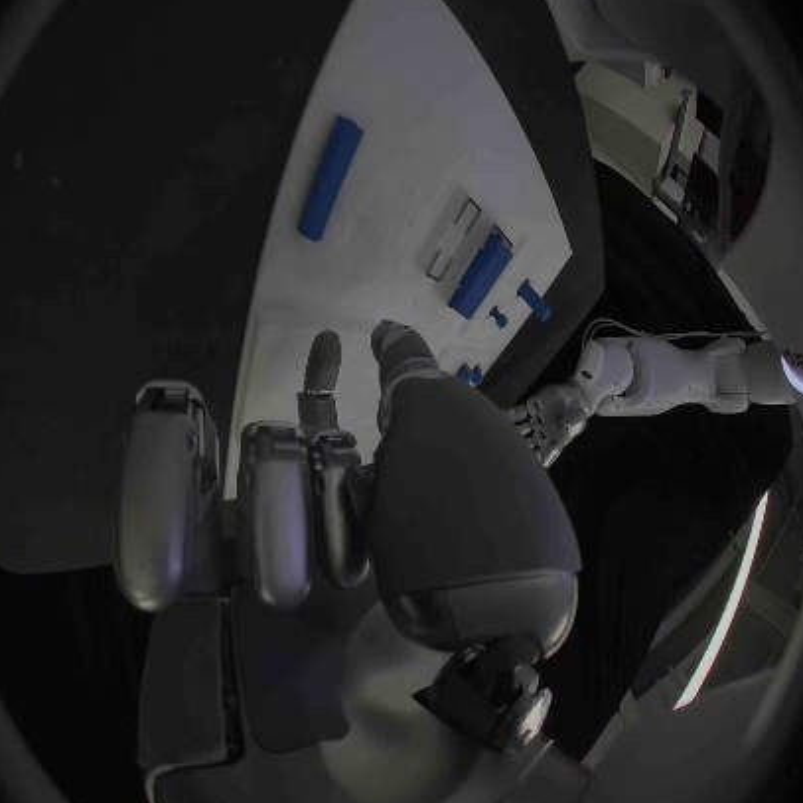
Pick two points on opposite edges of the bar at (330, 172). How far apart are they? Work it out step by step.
Real span ≈ 4.9 cm
Opposite edges: (306, 235), (352, 120)
Span in pixels = √((352 - 306)² + (235 - 120)²) = 124 px
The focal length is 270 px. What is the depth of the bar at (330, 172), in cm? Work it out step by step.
Depth = focal length × real span / span in pixels = 270 × 4.9 / 124 = 10.7 cm
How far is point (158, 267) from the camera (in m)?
0.107
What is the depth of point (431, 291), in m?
0.216
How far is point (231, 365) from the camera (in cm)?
17.0
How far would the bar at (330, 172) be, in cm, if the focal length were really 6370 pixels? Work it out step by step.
Depth = focal length × real span / span in pixels = 6370 × 4.9 / 124 = 251.7 cm
